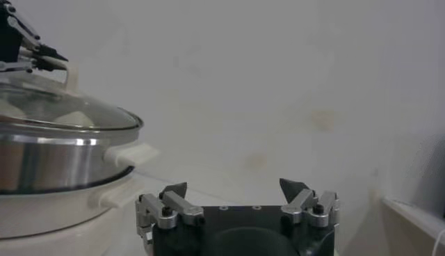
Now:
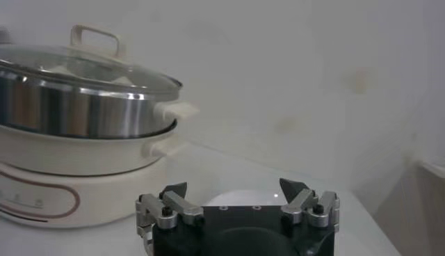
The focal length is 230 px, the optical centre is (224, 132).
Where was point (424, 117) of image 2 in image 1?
[383, 156]
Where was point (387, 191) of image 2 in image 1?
[355, 229]
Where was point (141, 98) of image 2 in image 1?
[92, 143]
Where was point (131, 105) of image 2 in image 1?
[79, 151]
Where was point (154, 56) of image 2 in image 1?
[122, 87]
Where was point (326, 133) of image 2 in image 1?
[294, 170]
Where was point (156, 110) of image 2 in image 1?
[107, 155]
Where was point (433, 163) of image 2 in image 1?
[394, 200]
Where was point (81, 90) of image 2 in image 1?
[14, 137]
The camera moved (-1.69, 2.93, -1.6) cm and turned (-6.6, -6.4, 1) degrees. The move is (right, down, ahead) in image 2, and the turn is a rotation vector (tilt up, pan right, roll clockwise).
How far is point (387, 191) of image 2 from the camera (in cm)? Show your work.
Match in image 1: (355, 229)
Lens distortion: small
Corrected for the turn = (355, 229) rotated by (6.6, 6.4, -1) degrees = (387, 202)
Parallax in y = 202 - 191 = 11 px
Pixels from centre = 202 - 132 = 70 px
Depth = (focal length * move down - pixels from centre * move ahead) / parallax = (230 * 2.93 - 70 * (-1.6)) / 11 = (673.9 - (-112)) / 11 = 785.9 / 11 = 71.4 cm
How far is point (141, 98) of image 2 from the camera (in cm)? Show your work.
Match in image 1: (92, 143)
Lens distortion: small
Corrected for the turn = (92, 143) rotated by (6.6, 6.4, -1) degrees = (124, 119)
Parallax in y = 119 - 98 = 21 px
Pixels from centre = 119 - 132 = -13 px
Depth = (focal length * move down - pixels from centre * move ahead) / parallax = (230 * 2.93 - (-13) * (-1.6)) / 21 = (673.9 - 20.8) / 21 = 653.1 / 21 = 31.1 cm
